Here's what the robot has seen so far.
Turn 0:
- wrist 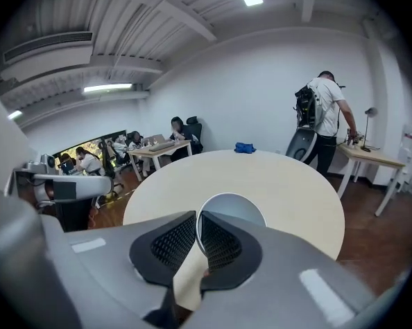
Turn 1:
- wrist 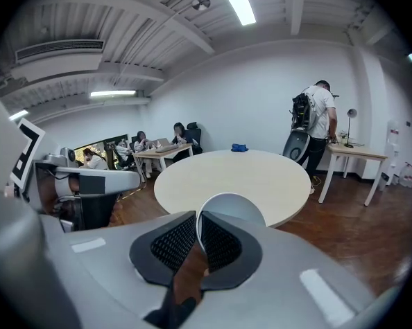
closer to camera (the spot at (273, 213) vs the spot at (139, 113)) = spot at (273, 213)
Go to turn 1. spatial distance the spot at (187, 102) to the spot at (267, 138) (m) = 1.95
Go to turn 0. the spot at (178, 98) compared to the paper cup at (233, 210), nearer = paper cup at (233, 210)
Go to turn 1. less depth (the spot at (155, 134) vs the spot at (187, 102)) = spot at (187, 102)
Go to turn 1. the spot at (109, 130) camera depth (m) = 2.53
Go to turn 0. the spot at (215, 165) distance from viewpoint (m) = 0.62
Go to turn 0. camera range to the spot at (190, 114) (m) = 2.17
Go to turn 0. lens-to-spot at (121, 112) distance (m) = 2.61
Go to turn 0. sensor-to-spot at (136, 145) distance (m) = 1.84
